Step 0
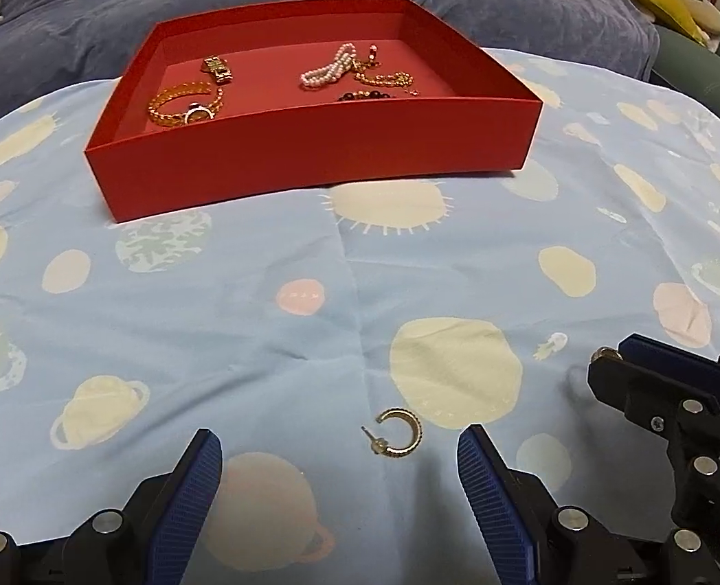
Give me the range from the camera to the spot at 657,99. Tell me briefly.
Around 40.7 cm.

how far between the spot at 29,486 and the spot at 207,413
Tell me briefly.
Straight line: 8.2 cm.

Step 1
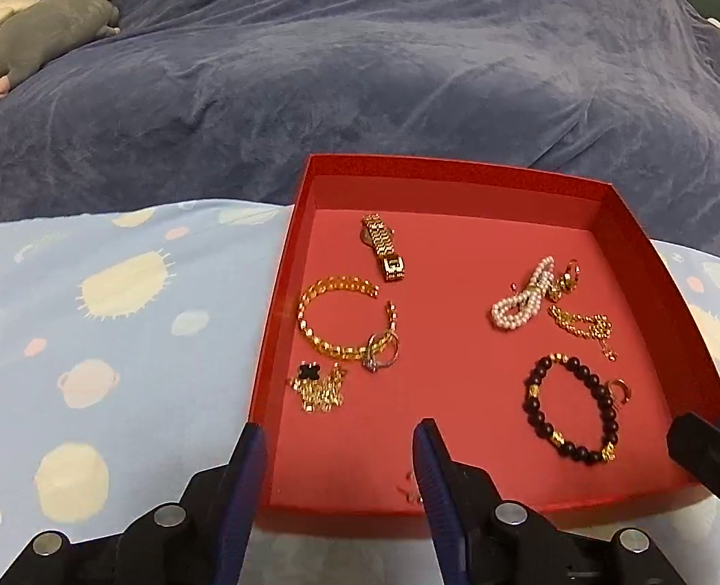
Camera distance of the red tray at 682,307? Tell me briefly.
It's 20.5 cm away.

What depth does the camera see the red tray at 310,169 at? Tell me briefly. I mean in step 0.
That's 21.2 cm.

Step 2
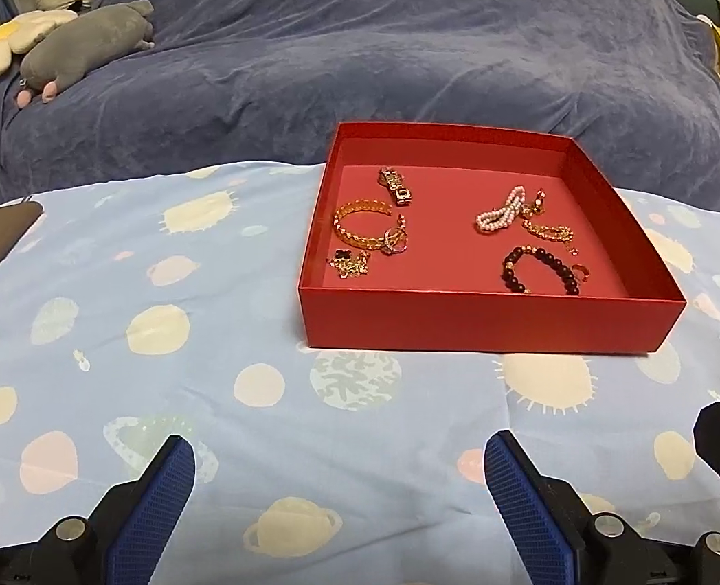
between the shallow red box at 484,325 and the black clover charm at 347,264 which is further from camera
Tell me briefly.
Looks like the black clover charm.

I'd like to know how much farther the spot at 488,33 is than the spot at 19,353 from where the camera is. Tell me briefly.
Around 68.3 cm deeper.

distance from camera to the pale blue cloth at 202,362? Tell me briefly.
About 24.3 cm.

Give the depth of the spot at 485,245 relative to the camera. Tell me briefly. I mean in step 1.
It's about 30.2 cm away.

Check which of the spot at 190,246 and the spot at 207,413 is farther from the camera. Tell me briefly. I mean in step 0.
The spot at 190,246, it's more distant.

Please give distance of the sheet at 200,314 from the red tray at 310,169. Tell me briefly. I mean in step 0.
Straight line: 9.4 cm.

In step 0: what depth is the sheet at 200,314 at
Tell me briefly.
16.8 cm from the camera.

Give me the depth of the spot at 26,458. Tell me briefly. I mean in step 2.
About 18.5 cm from the camera.

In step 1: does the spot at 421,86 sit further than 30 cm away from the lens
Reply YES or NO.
YES

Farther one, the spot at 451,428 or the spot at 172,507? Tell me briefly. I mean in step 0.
The spot at 451,428 is further.

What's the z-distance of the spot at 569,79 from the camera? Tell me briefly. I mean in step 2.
Around 76.8 cm.

